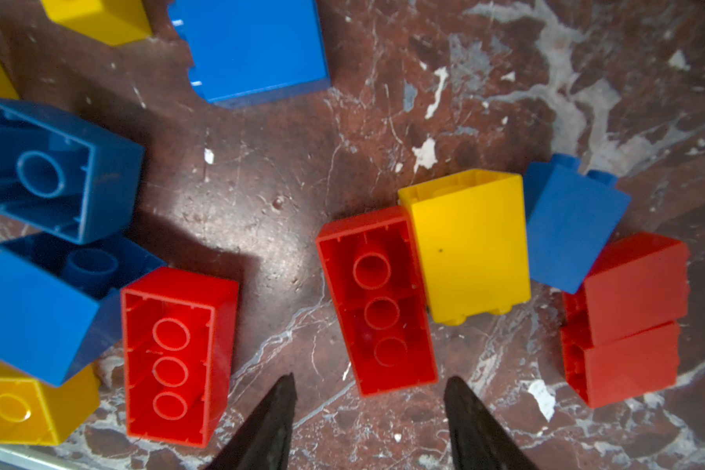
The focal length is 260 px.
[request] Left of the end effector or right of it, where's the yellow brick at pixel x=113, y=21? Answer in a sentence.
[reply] To reach the yellow brick at pixel x=113, y=21, the hand has to go left.
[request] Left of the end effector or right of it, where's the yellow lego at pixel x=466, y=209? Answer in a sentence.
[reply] To reach the yellow lego at pixel x=466, y=209, the hand has to go right.
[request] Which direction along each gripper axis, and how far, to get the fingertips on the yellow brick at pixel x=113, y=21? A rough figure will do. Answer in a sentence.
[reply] In the end effector's own frame, reaching the yellow brick at pixel x=113, y=21 takes a move of 0.08 m to the left, 0.11 m up and 0.03 m forward.
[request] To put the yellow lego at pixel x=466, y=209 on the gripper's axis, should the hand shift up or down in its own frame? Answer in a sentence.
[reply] For pointing at the yellow lego at pixel x=466, y=209, the required vertical shift in the gripper's own frame is up.
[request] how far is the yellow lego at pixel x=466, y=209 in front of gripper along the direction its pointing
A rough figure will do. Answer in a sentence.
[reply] The fingertips would draw even with the yellow lego at pixel x=466, y=209 after a forward move of 0.01 m.
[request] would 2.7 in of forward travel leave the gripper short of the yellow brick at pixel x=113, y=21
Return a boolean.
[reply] false
